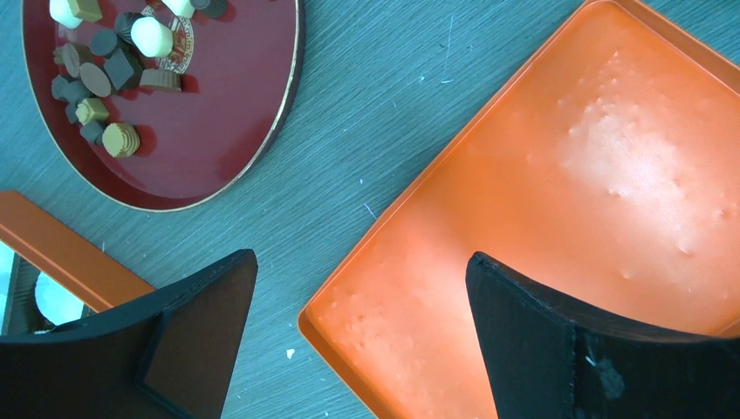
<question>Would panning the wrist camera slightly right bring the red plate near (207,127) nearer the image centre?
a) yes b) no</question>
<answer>b</answer>
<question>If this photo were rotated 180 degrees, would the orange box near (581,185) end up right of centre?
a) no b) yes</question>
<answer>a</answer>
